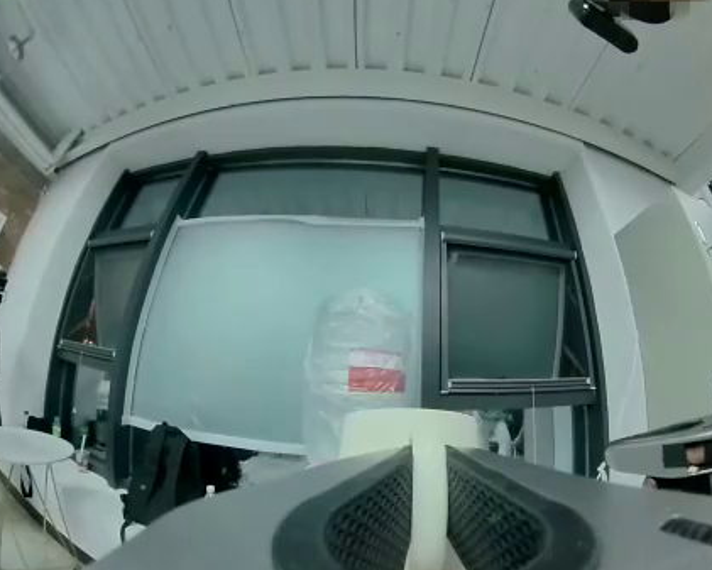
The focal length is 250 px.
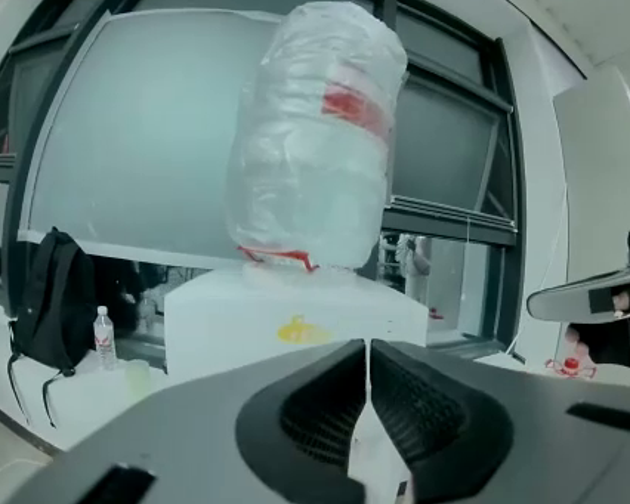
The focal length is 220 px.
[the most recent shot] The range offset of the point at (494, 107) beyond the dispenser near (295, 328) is 0.65 m.
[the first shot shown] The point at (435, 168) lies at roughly 1.49 m from the camera.
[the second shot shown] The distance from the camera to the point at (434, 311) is 1.55 m.
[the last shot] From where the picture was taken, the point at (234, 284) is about 0.28 m away.
